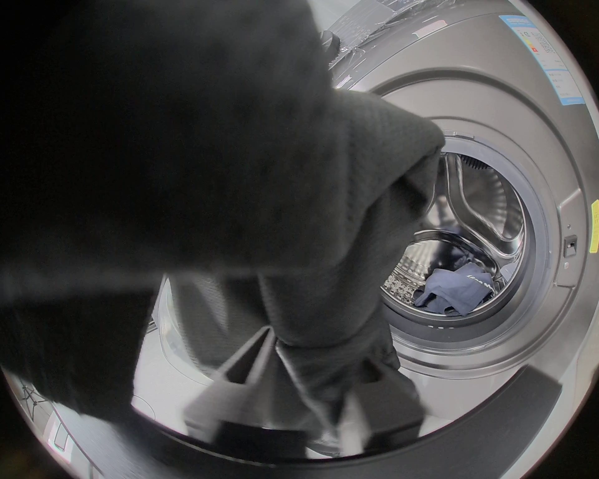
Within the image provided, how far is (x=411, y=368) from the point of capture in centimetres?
22.8

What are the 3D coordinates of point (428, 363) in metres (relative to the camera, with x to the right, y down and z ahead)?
(0.245, 0.236, 0.206)

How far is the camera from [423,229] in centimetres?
40.4

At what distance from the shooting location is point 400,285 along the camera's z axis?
0.467 metres

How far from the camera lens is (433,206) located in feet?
1.155

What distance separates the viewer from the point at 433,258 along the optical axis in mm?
437

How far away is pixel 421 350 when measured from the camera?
21.3cm

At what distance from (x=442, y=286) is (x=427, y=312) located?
0.239 ft

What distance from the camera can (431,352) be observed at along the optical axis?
0.646ft

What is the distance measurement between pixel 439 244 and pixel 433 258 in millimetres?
59

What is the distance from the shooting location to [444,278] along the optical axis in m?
0.299

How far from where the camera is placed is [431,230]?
382 millimetres

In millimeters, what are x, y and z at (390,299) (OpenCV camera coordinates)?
(194, 129, 307)

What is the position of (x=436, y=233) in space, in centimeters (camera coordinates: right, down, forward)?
(38.4, -1.7, 37.3)
